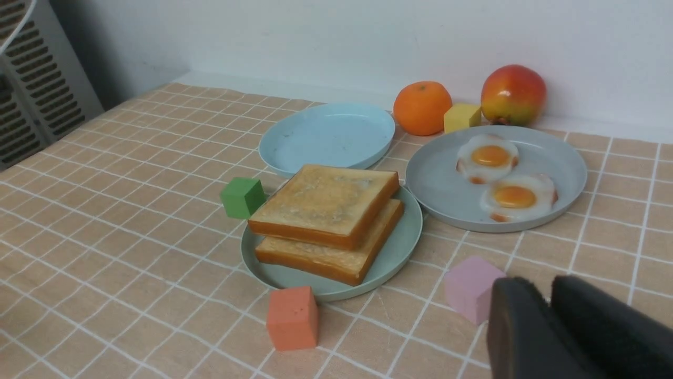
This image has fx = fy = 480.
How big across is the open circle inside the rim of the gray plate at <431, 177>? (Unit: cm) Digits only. 18
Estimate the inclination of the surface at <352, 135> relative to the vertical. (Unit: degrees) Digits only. 88
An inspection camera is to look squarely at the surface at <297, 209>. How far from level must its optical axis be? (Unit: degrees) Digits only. 85
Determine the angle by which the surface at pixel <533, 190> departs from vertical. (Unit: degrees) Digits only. 84
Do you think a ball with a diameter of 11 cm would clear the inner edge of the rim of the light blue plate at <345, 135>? yes
